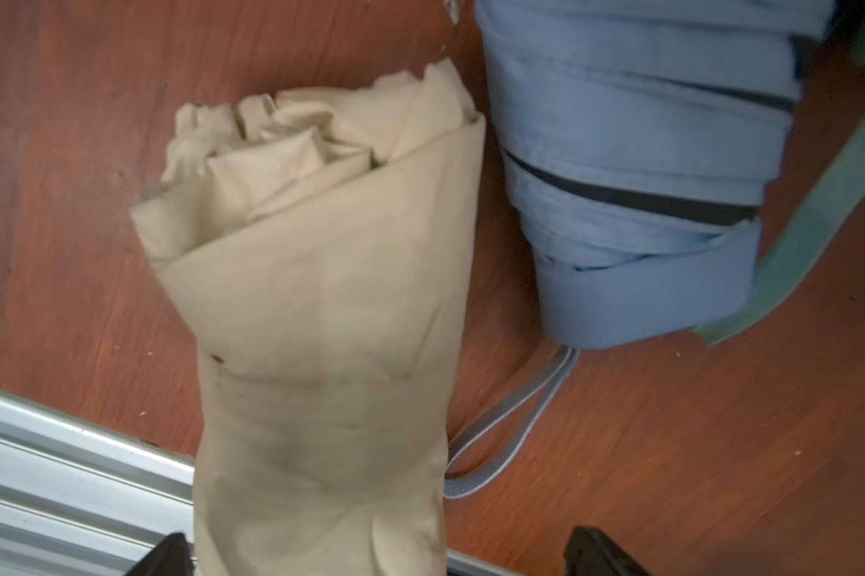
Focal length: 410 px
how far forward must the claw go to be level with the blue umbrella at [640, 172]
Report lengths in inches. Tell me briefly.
The blue umbrella at [640, 172]: 1.2 inches.
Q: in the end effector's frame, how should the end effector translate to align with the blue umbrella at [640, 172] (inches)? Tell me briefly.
2.1 inches right and 3.0 inches up.
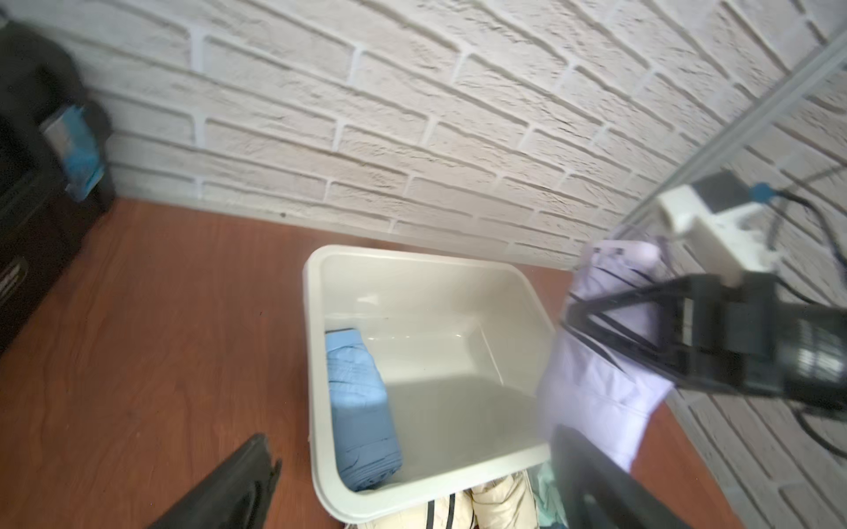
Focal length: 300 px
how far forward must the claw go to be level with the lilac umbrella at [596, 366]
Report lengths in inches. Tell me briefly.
The lilac umbrella at [596, 366]: 3.8 inches.
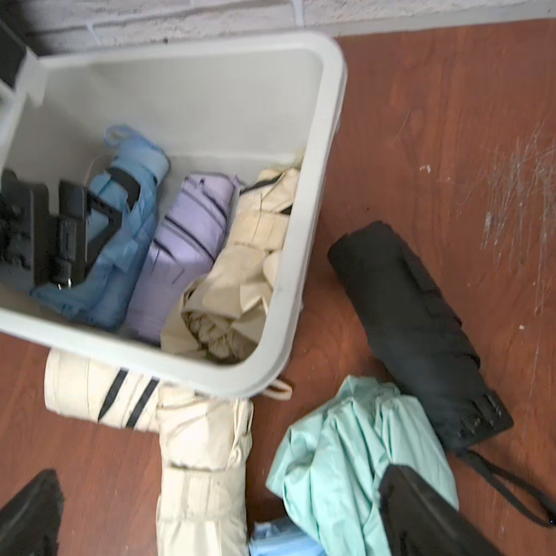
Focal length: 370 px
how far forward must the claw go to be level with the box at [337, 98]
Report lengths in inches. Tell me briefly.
The box at [337, 98]: 6.9 inches.
